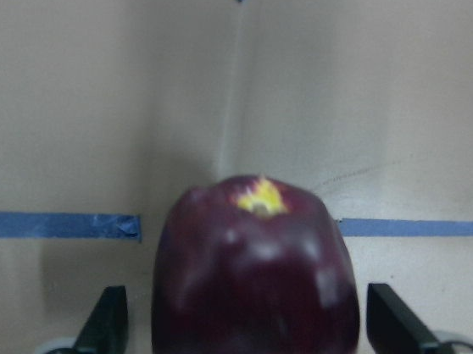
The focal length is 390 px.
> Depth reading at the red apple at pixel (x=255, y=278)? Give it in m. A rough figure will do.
About 0.14 m from the camera.
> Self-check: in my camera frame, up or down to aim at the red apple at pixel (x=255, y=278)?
Up, as the camera sees it.
